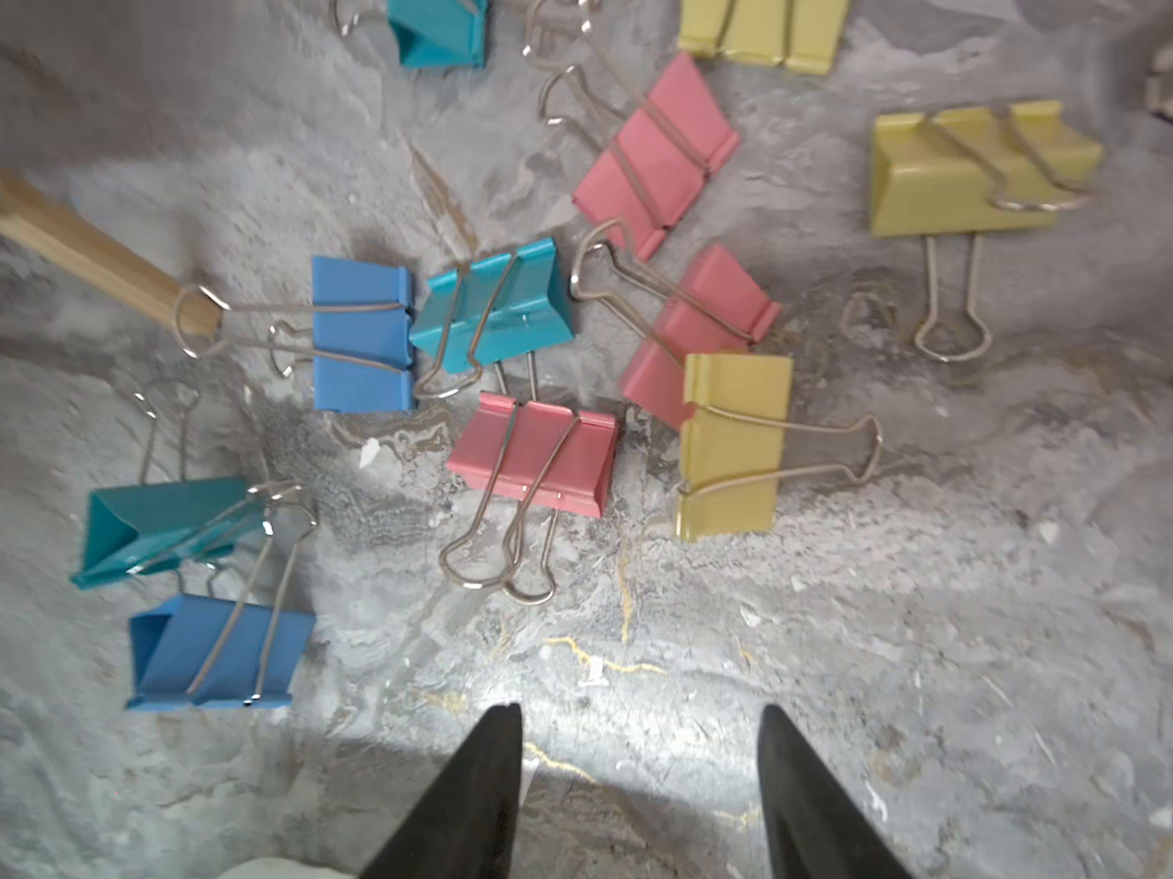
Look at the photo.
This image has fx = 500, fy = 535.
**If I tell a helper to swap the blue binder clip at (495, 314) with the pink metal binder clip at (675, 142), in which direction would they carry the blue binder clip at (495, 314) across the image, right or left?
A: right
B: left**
A: right

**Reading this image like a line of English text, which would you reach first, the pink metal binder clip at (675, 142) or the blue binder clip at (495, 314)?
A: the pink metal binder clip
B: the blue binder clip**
B: the blue binder clip

